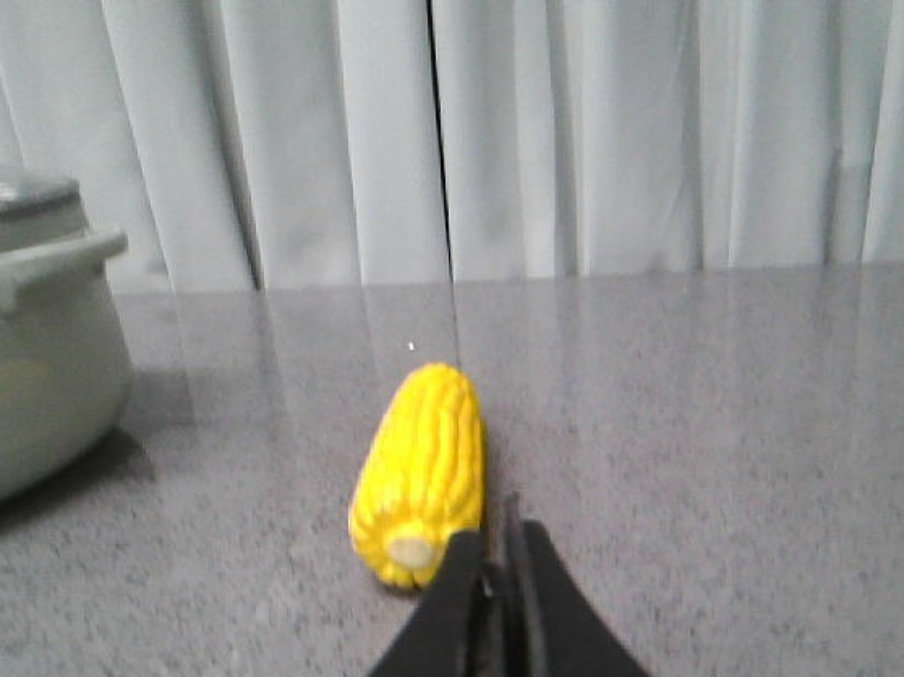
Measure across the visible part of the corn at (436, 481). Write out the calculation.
True span ≈ 5.3 cm
Edges: (369, 455), (484, 500)
Span in pixels = √((484 - 369)² + (500 - 455)²) = 123 px
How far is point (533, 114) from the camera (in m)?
0.726
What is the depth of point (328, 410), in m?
0.492
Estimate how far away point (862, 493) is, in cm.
35.7
